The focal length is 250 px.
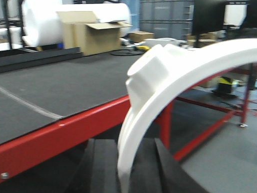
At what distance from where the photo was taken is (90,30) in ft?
5.824

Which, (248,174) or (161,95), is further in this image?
(248,174)

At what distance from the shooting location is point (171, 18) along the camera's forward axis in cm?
229.8

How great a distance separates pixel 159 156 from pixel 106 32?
188.5 cm

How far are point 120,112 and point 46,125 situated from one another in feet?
1.002

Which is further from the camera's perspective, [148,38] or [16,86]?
[148,38]

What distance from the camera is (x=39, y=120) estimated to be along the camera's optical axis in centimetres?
88.8

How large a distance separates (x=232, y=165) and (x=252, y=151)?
273mm

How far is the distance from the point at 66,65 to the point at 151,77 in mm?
1642

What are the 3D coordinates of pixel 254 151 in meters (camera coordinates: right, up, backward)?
(0.966, -0.423, -1.961)

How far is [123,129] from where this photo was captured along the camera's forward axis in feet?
0.382

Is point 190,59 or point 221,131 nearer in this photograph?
point 190,59

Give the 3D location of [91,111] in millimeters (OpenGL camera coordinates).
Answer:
(-144, -56, -954)

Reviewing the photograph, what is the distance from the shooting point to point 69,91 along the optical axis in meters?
1.184

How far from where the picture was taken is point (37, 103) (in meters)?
1.045

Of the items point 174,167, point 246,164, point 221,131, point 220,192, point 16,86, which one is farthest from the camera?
point 221,131

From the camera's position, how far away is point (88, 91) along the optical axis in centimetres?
117.2

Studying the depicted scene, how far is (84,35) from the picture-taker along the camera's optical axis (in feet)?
5.771

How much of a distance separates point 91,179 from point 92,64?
1.620 meters

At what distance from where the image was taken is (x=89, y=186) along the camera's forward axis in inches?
3.40

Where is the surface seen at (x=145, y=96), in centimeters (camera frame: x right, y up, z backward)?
(0.7, 0.0, -10.4)

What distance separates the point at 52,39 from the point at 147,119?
2.077m

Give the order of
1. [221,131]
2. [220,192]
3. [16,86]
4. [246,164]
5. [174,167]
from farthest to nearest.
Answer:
[221,131], [246,164], [220,192], [16,86], [174,167]
